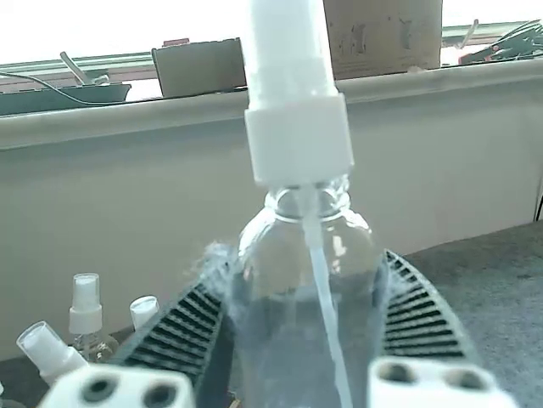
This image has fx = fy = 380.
Input: depth from camera for the point at 465,104
Answer in cm. Leave out the unit.
Output: 55.9
Input: Depth estimate for the point at 411,127, please. Answer in cm. Leave out the unit.
Output: 54.2
Input: Estimate depth: the point at 298,82. Answer in cm. Leave out the unit.
Output: 9.4
Input: What's the camera depth reading for the point at 46,283? Answer in cm. Leave out the unit.
Output: 45.1
Input: Camera-to-point at 54,217 range? Answer in cm. Leave out the unit.
Output: 44.0
Input: Straight-line distance, the point at 465,104 to the point at 19,355? Answer in cm. Leave out the unit.
Output: 67.5
Input: Tell me the distance from the viewpoint to the point at 280,290. Answer in cm. Leave out the unit.
Output: 10.1
Input: In this photo, does the point at 19,355 lie less than 90 cm from the point the shot was taken from? Return a boolean.
Output: true
